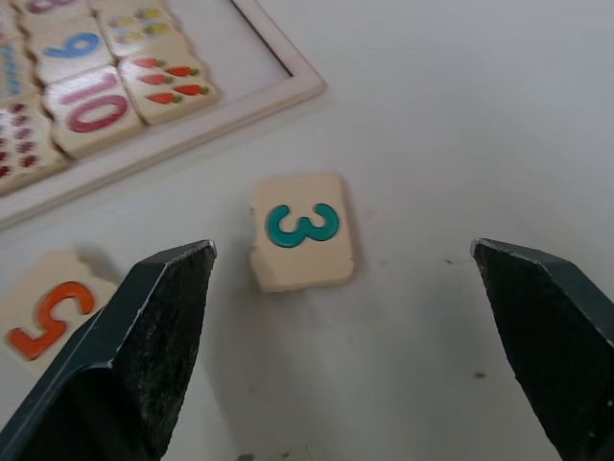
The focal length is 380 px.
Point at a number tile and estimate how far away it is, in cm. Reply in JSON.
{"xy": [73, 48], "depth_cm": 14.7}
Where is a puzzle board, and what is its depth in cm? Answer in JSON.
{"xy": [259, 74], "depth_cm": 14.2}
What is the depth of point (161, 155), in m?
0.125
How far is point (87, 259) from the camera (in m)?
0.110
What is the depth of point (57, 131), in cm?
12.7
